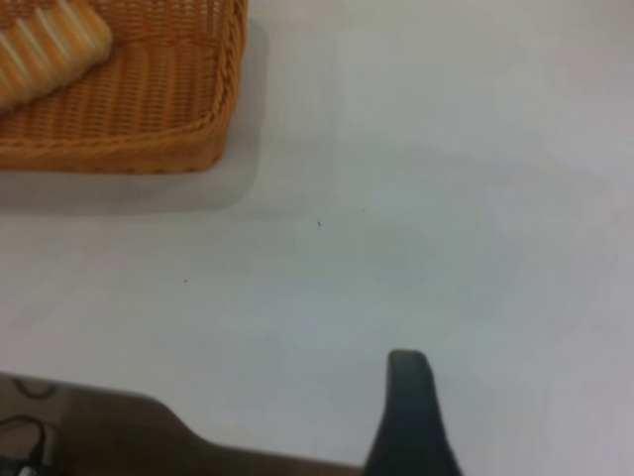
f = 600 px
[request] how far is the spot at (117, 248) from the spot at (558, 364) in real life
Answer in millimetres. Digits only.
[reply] 329
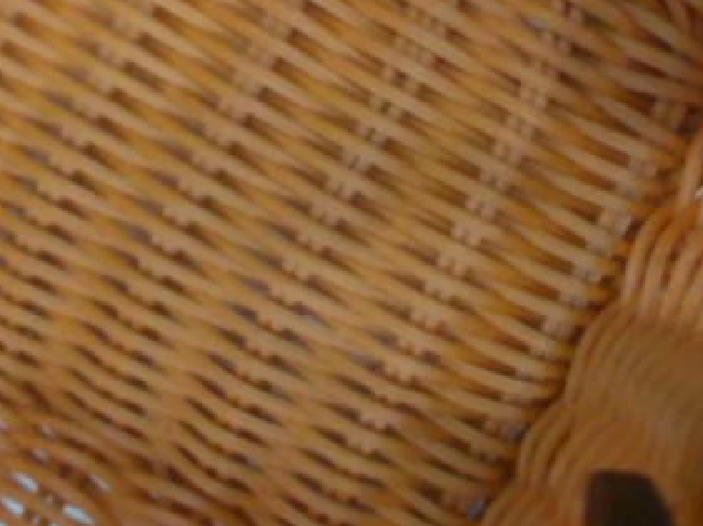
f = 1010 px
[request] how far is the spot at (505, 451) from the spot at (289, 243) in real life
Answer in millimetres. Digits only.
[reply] 55
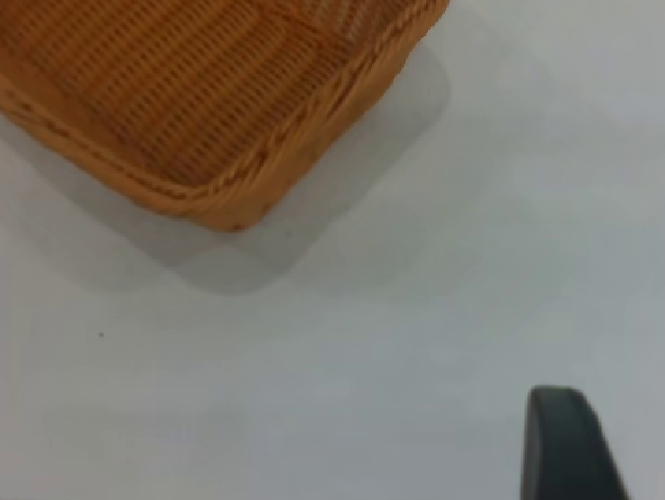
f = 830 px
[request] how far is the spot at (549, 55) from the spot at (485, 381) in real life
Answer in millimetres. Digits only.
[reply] 210
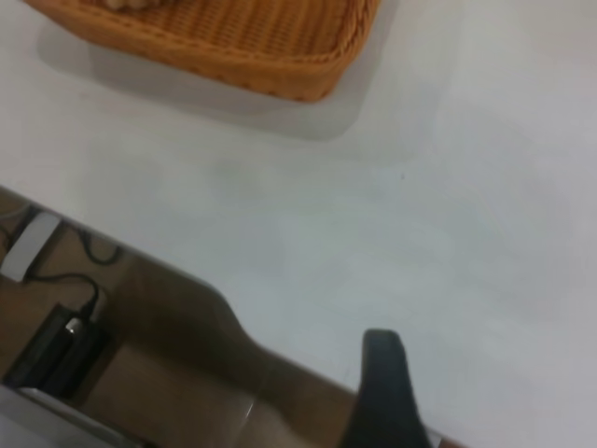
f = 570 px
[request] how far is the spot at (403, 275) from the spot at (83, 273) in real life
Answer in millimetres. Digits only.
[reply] 1015
